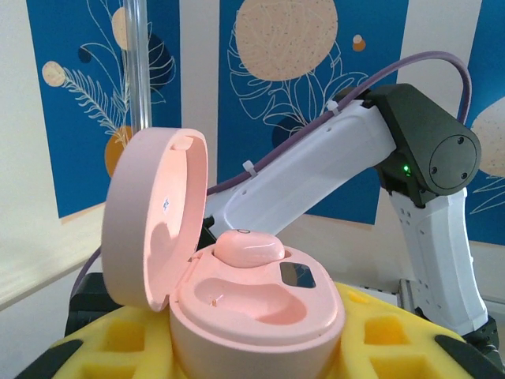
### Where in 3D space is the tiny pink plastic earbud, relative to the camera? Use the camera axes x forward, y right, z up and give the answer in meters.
[0.093, -0.003, -0.018]

